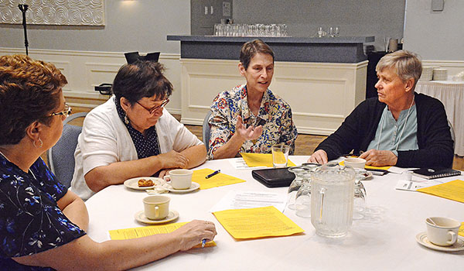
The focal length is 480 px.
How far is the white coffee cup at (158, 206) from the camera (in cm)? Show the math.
Edge pixels: (142, 202), (169, 202)
True size: about 8.7 cm
Apparent size = 169 - 142 = 27 px
Depth = focal length * true size / apparent size = 480 * 8.7 / 27 = 154.7 cm
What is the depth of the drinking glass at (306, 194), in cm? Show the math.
Edge pixels: (310, 163), (301, 217)
True size: about 18.7 cm
Apparent size = sqrt((310 - 301)^2 + (217 - 163)^2) = 55 px
Depth = focal length * true size / apparent size = 480 * 18.7 / 55 = 163.2 cm
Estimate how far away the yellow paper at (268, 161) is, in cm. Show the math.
Edge pixels: (243, 160), (292, 162)
True size: about 24.4 cm
Apparent size = sqrt((292 - 243)^2 + (162 - 160)^2) = 49 px
Depth = focal length * true size / apparent size = 480 * 24.4 / 49 = 239.0 cm
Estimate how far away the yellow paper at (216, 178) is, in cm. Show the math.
Edge pixels: (200, 188), (245, 180)
True size: about 19.8 cm
Apparent size = sqrt((245 - 200)^2 + (188 - 180)^2) = 46 px
Depth = focal length * true size / apparent size = 480 * 19.8 / 46 = 206.6 cm
